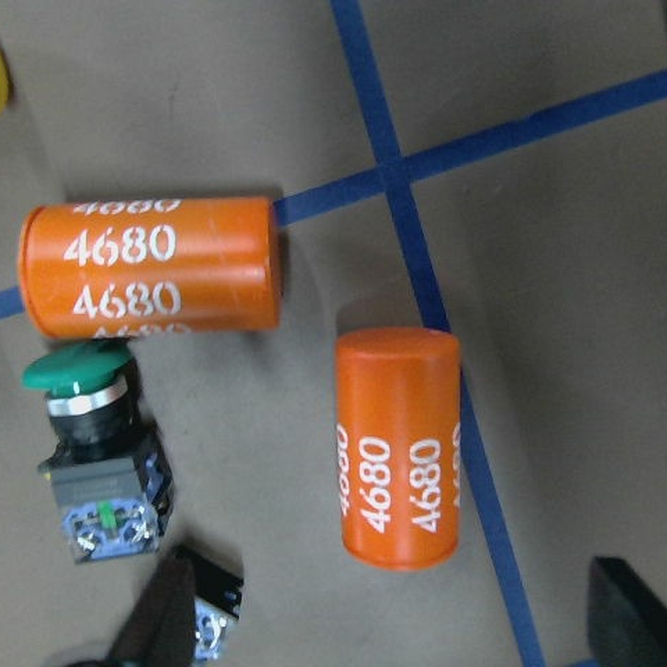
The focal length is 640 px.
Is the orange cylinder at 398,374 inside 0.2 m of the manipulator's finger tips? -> Yes.
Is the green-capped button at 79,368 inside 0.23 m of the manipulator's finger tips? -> Yes.
